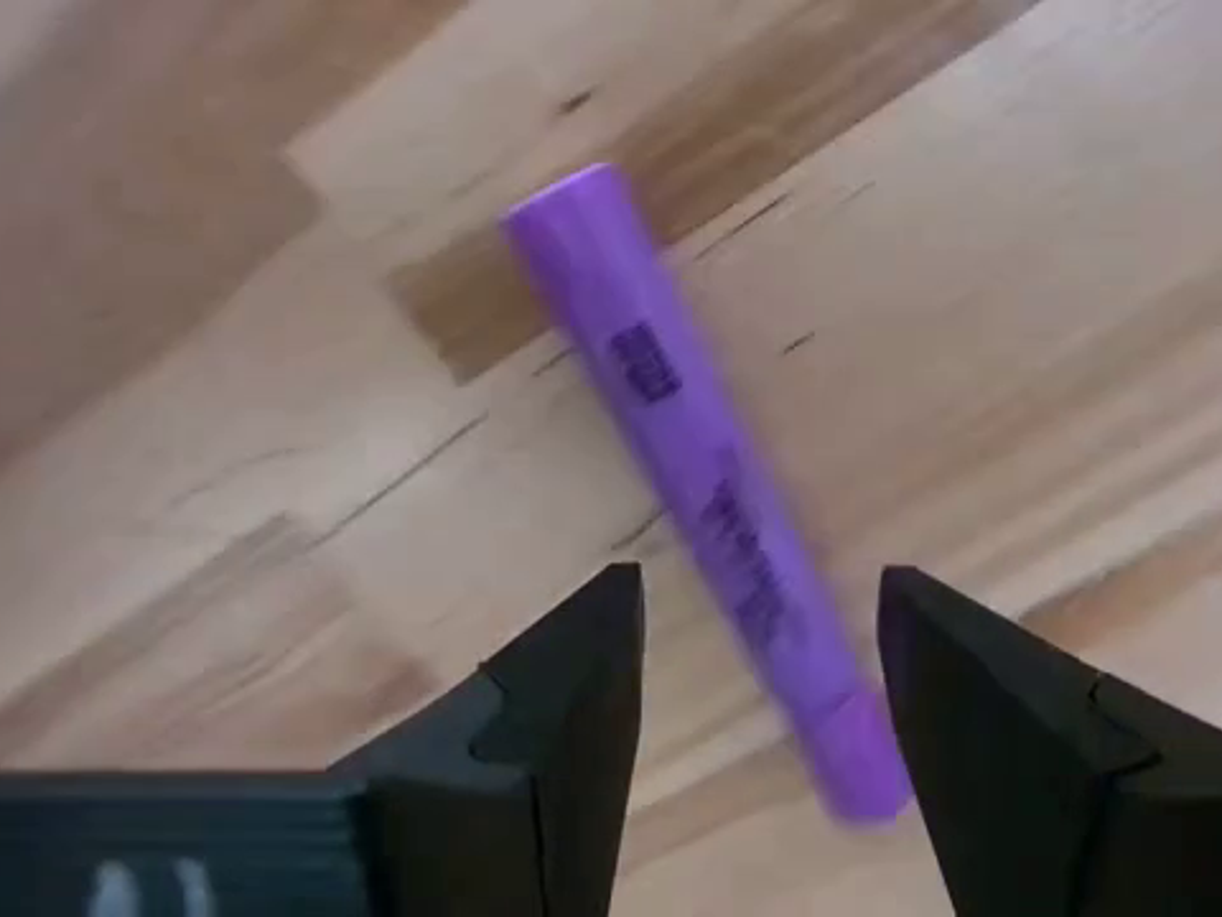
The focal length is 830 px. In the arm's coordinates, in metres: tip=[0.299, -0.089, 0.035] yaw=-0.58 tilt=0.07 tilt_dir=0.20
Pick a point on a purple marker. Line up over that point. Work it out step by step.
Purple marker: pixel (698, 490)
Where the gripper would land: (756, 553)
Gap right in the picture ~ -0.009 m
Gap up in the picture ~ 0.011 m
Picture right, in the arm's axes = (cos(yaw), sin(yaw)) = (cos(-0.58), sin(-0.58)) = (0.836, -0.548)
Picture up, in the arm's axes = (-sin(yaw), cos(yaw)) = (0.548, 0.836)
Move = gap right * picture right + gap up * picture up = -0.009 * (0.836, -0.548) + 0.011 * (0.548, 0.836) = (-0.001, 0.014) m
Goal = tip + move = (0.299, -0.089) + (-0.001, 0.014) = (0.298, -0.075) m
Length of the move = sqrt((-0.001)**2 + 0.014**2) = 0.014 m
Lined up already (within 0.02 m)? 0.014 < 0.02, so yes
